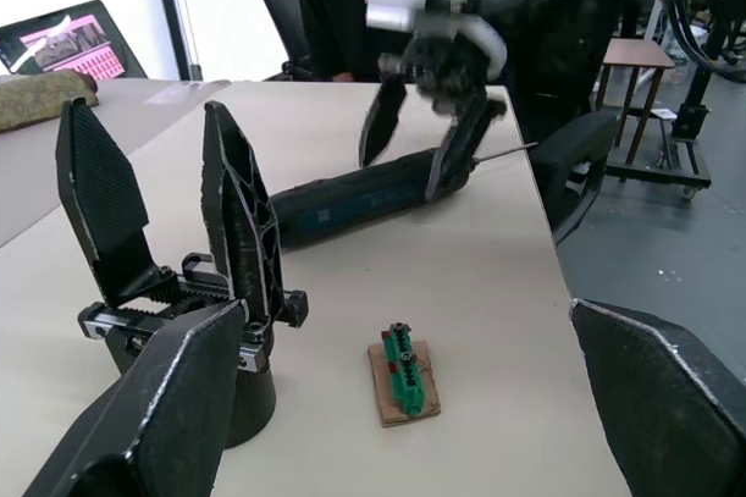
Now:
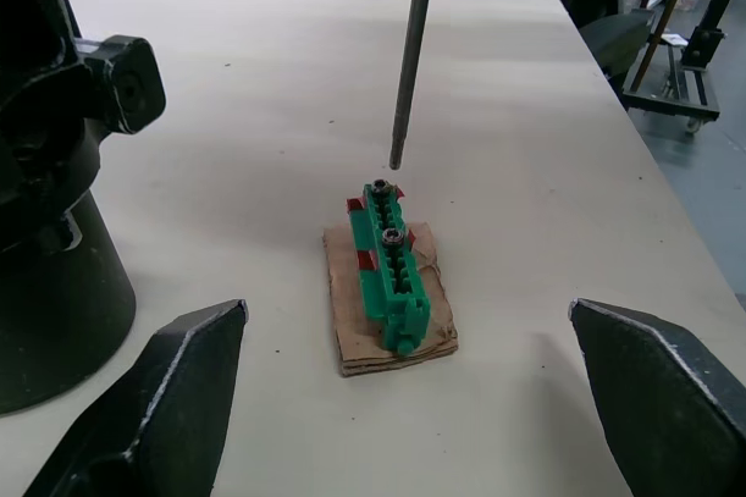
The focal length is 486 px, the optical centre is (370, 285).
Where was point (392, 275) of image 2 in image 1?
[406, 376]
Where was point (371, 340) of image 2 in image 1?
[397, 409]
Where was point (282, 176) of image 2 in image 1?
[341, 311]
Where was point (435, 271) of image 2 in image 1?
[429, 371]
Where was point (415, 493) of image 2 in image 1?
[420, 480]
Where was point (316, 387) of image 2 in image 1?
[371, 433]
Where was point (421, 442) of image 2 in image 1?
[422, 458]
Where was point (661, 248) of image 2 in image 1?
[559, 351]
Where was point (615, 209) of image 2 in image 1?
[537, 326]
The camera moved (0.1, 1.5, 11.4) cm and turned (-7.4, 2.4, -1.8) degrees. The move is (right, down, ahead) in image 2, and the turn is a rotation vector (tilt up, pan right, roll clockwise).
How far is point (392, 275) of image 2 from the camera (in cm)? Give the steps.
In image 1: (406, 376)
Lens distortion: small
Without the rotation = (406, 376) rotated by (7.4, -2.4, 1.8) degrees = (383, 313)
Disparity in y = 313 - 275 = 38 px
Pixels from centre = 313 - 285 = 28 px
Depth = (focal length × move down - pixels from centre × move ahead) / disparity = (486 × 1.5 - 28 × 11.4) / 38 = (729 - 319.2) / 38 = 409.8 / 38 = 10.8 cm
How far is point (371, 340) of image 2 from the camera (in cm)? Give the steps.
In image 1: (397, 409)
Lens distortion: small
Without the rotation = (397, 409) rotated by (7.4, -2.4, 1.8) degrees = (373, 344)
Disparity in y = 344 - 340 = 4 px, too small to triangulate
Estimated depth ≈ 10.6 cm
